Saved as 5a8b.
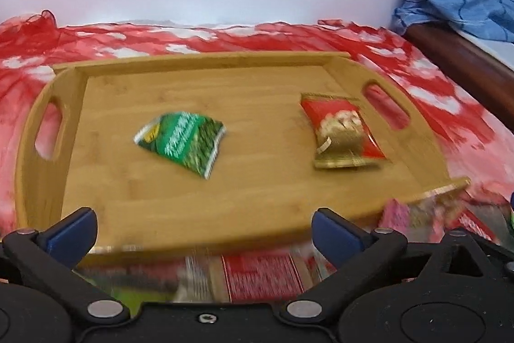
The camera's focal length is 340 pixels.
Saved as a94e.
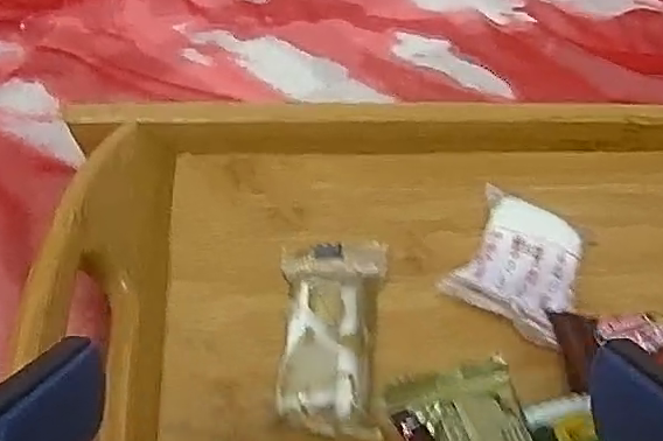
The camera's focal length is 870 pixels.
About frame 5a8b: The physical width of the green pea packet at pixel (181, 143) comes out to 4.2 cm.
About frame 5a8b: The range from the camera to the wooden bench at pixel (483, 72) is 45.1 cm.
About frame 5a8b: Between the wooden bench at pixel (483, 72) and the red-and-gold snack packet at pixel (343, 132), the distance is 44.2 cm.
